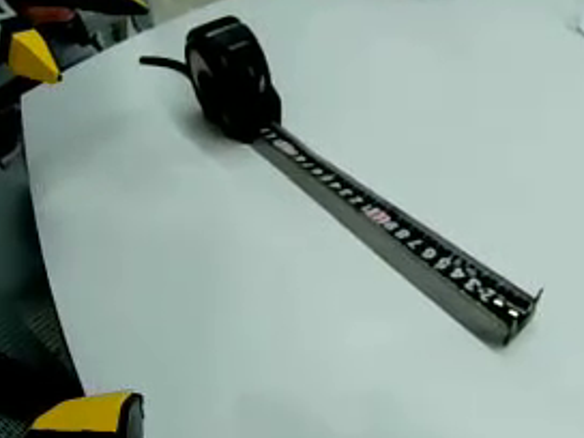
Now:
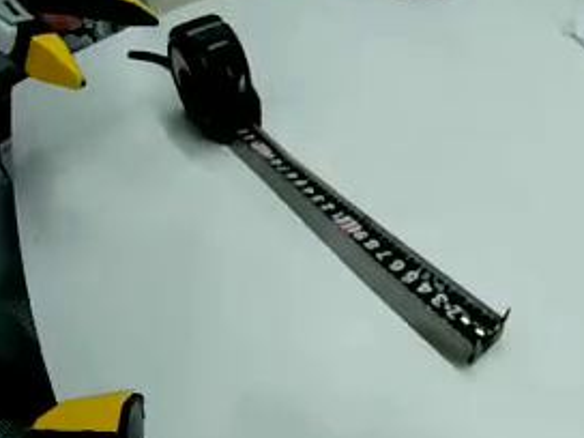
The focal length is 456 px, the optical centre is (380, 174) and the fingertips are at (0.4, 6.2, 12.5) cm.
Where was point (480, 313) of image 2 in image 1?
[513, 295]
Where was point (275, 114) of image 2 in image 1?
[296, 112]
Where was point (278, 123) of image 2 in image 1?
[297, 120]
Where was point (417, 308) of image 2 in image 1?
[451, 293]
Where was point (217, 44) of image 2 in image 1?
[238, 44]
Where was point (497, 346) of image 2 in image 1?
[529, 327]
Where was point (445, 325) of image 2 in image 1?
[480, 307]
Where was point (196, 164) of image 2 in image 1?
[215, 162]
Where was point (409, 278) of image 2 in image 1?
[441, 264]
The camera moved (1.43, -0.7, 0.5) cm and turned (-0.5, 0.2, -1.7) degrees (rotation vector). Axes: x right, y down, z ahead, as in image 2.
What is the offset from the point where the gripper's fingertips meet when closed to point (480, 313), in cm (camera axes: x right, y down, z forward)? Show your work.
In image 1: (513, 295)
Lens distortion: too large to triangulate
Depth ≈ 20.3 cm
Right of the camera ≈ 4.7 cm
Down from the camera ≈ 6.5 cm
From the fingertips = (right, down, depth) - fingertips = (4.7, 6.5, 20.3) - (0.4, 6.2, 12.5) = (4.3, 0.3, 7.8) cm
Between the fingers? no
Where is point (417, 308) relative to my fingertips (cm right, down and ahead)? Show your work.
In image 1: (451, 293)
Lens distortion: small
Without the rotation = (451, 293) rotated by (0.5, -0.2, 1.7) degrees = (446, 291)
Disparity in x = 446 - 417 = 29 px
Pixels from centre = 446 - 380 = 66 px
Depth = (focal length * move right - pixels from centre * move ahead) / disparity = (456 * 1.43 - 66 * 0.5) / 29 = (652.08 - 33) / 29 = 619.08 / 29 = 21.3 cm
Right of the camera ≈ 1.8 cm
Down from the camera ≈ 6.4 cm
From the fingertips = (right, down, depth) - fingertips = (1.8, 6.4, 21.3) - (0.4, 6.2, 12.5) = (1.4, 0.2, 8.8) cm
Between the fingers? no
